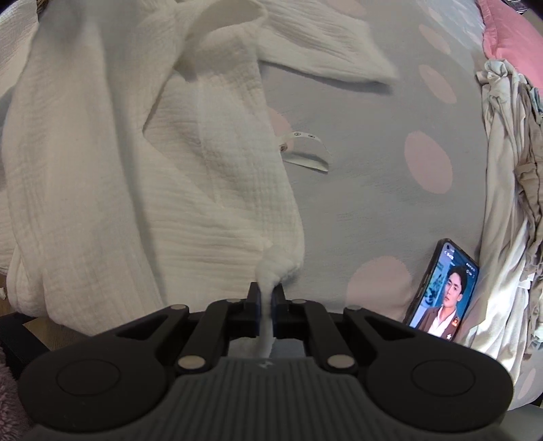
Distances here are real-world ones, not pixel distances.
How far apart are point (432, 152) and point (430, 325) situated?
0.19 meters

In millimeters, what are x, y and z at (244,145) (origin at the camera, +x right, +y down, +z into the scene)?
(-17, -62, 181)

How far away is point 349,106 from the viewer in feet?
0.73

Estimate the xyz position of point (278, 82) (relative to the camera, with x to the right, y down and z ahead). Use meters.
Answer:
(0.010, -0.139, 0.214)

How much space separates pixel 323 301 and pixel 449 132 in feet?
0.86

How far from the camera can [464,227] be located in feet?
0.75

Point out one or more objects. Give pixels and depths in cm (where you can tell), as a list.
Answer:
- polka-dot bed (373, 204): 21.3 cm
- phone (441, 292): 20.3 cm
- white garment (102, 170)

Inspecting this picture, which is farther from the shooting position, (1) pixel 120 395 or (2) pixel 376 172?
(2) pixel 376 172

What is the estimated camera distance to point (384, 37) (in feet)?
0.84

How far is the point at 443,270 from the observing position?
0.678ft

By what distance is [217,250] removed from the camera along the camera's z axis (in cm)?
17.6

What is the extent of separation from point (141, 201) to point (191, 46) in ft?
0.53

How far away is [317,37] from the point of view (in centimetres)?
22.9

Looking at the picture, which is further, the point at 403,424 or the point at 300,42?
the point at 300,42

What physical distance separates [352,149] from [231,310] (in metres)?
0.18

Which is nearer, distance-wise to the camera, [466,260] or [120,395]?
[120,395]

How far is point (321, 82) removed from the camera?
0.727ft

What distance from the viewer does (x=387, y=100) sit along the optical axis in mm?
235
